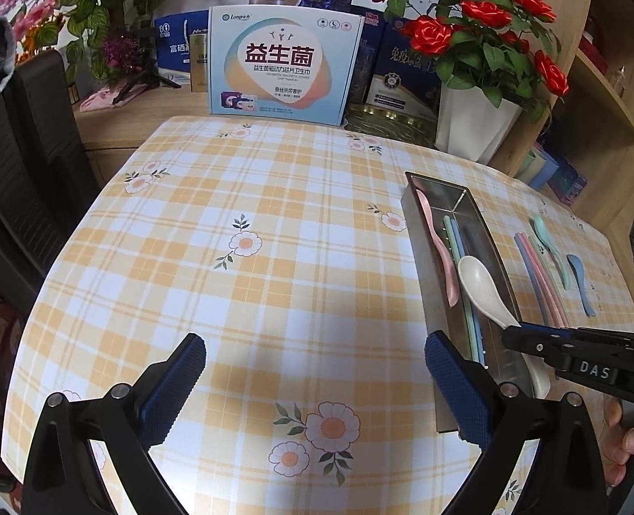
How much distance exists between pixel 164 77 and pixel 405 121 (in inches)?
26.59

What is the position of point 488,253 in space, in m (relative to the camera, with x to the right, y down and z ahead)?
(0.191, -0.004, 0.260)

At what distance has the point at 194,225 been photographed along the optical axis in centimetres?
25.8

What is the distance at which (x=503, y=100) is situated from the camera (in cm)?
31.9

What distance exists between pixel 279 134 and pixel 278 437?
39.8cm

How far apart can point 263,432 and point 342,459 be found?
0.059m

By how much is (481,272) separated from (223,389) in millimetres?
236

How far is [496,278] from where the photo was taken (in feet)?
0.787

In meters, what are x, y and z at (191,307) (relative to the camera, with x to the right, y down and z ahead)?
(-0.104, 0.041, 0.205)

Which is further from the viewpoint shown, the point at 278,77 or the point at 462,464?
the point at 278,77

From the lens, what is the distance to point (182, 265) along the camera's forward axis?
0.748ft

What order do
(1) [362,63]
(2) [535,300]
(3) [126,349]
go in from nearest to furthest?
(3) [126,349]
(2) [535,300]
(1) [362,63]

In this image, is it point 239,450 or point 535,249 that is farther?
point 535,249

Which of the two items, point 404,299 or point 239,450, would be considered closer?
point 239,450

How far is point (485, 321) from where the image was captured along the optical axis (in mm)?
240

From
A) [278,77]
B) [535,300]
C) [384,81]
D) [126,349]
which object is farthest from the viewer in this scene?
[384,81]

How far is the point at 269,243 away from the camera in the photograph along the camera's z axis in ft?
0.849

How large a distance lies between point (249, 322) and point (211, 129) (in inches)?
13.09

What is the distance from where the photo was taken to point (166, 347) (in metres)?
0.181

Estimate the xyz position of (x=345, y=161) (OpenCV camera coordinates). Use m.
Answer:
(0.040, -0.137, 0.372)

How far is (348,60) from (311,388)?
1.628 feet

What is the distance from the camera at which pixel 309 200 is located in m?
0.306

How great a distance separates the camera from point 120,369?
0.523 feet
